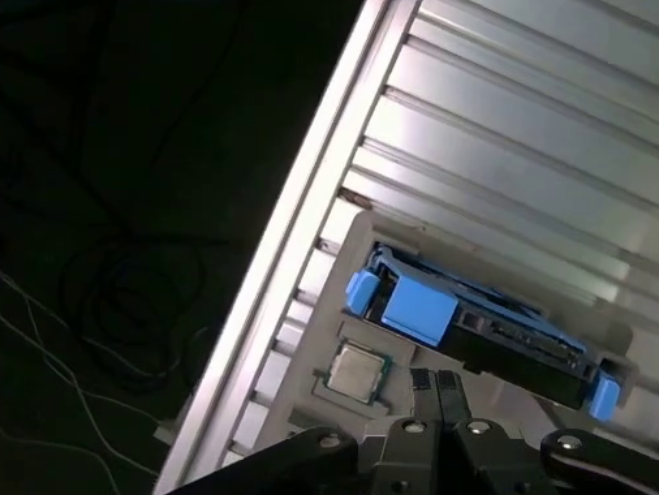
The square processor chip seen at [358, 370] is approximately 1.3 inches in width.
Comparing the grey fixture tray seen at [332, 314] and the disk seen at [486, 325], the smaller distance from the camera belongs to the disk.
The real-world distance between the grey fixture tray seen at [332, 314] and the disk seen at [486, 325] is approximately 6.6 inches.
